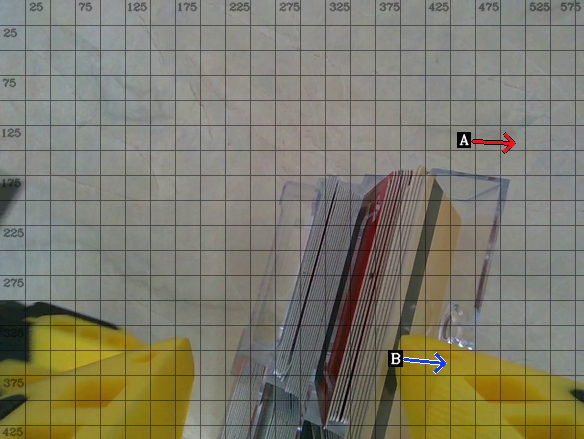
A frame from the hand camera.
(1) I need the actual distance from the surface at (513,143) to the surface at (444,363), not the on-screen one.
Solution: Roughly 179 millimetres.
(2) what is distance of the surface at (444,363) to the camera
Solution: It's 73 millimetres away.
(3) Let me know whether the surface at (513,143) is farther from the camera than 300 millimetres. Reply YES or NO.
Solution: NO
